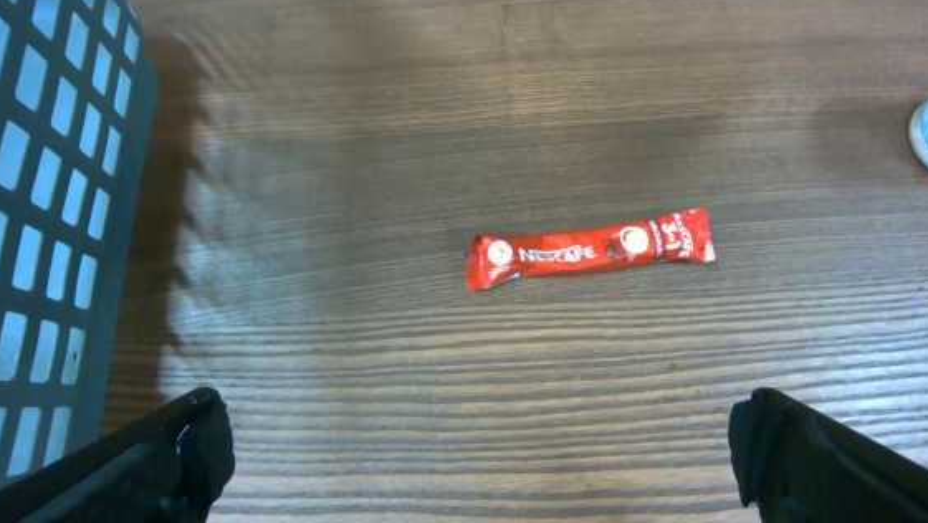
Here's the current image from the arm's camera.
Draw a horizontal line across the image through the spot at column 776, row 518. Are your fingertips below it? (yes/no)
No
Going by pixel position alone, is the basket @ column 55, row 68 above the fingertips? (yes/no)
Yes
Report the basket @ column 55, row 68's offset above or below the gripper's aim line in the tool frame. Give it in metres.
up 0.03
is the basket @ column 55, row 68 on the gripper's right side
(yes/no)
No
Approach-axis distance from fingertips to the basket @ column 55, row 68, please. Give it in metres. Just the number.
0.18
